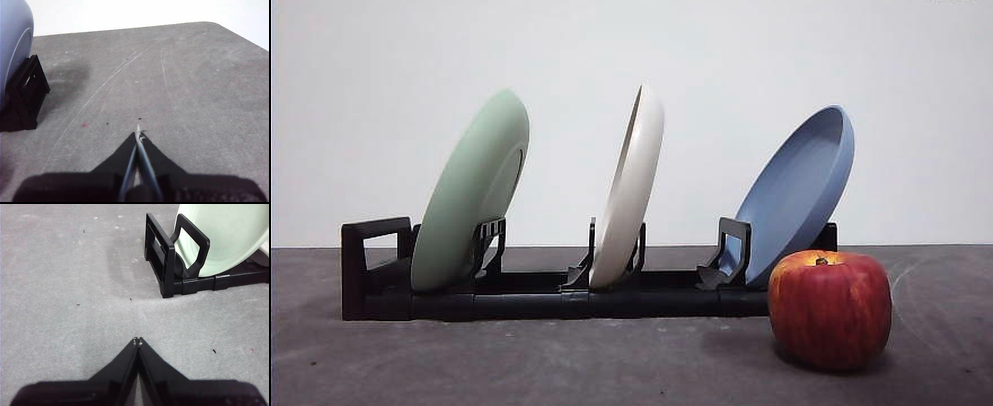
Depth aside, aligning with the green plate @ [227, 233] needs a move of 12.3 centimetres to the right and 7.0 centimetres up.
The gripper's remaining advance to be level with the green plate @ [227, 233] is 18.0 centimetres.
